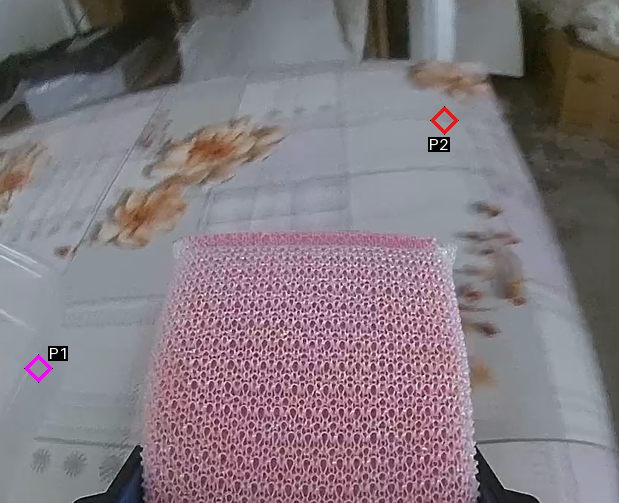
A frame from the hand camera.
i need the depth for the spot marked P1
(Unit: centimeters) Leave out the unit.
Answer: 20.3
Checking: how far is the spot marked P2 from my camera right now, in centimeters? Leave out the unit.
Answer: 32.6
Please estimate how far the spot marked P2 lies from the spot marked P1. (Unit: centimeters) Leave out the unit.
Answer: 31.5
